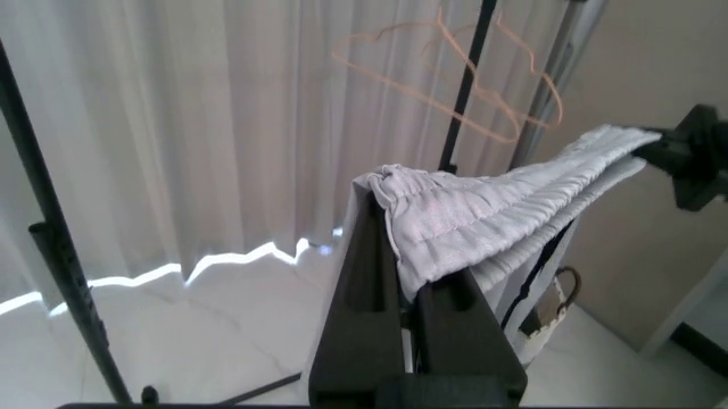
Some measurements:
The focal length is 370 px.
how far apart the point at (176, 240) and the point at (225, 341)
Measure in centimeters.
40.2
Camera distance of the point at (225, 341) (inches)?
47.9
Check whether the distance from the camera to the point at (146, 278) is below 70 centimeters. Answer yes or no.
No.
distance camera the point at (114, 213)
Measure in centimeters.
120.3
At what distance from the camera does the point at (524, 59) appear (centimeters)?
169.0
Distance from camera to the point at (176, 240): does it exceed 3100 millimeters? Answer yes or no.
No.
